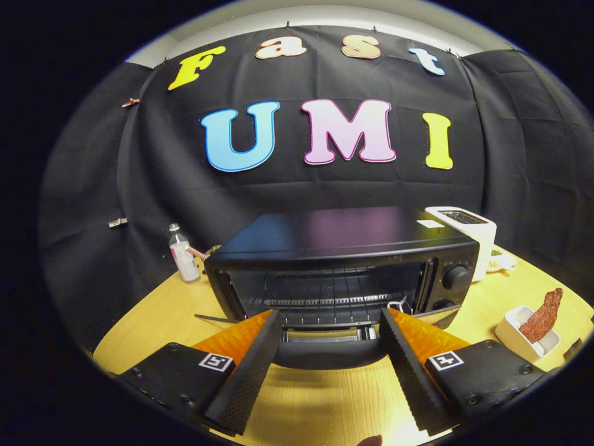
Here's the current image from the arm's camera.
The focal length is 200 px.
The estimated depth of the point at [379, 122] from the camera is 67.3 cm.
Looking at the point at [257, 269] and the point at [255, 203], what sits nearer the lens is the point at [257, 269].
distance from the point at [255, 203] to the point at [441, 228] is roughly 64.9 cm
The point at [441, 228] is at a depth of 20.9 cm.
